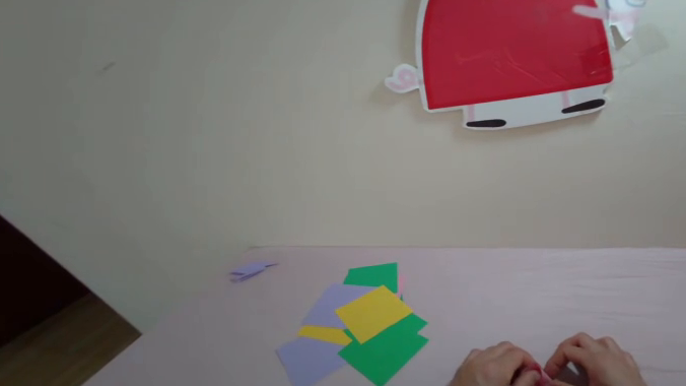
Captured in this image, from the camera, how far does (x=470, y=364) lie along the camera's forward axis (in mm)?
315

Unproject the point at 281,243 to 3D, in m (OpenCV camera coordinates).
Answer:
(-0.106, 0.128, 0.695)

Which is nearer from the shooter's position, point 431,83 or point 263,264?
point 431,83

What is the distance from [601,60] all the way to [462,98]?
0.578ft

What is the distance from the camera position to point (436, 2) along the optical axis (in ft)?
1.09

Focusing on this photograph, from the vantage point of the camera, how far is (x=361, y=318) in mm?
483

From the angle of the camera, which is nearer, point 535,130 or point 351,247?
point 535,130

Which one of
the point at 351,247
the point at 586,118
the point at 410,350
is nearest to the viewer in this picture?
the point at 586,118

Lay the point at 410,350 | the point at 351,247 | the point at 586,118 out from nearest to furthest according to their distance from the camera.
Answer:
the point at 586,118
the point at 410,350
the point at 351,247

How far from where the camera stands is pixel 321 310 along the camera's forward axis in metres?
0.52

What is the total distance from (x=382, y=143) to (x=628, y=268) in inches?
18.71

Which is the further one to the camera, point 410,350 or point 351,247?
point 351,247

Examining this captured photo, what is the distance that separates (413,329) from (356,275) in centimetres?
17.5

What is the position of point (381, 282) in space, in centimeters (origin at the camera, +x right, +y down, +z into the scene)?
(6.8, 19.7, 54.7)

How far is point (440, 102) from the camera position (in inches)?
16.02

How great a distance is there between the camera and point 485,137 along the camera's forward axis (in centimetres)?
41.6

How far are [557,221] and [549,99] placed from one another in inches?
10.88

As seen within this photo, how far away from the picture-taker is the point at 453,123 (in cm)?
42.1

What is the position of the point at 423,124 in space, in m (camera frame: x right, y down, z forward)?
(0.112, -0.131, 0.440)

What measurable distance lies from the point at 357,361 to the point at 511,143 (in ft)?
1.40

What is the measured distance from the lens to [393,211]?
1.871 ft

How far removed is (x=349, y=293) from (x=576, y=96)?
51.4 cm

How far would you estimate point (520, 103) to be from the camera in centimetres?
36.3
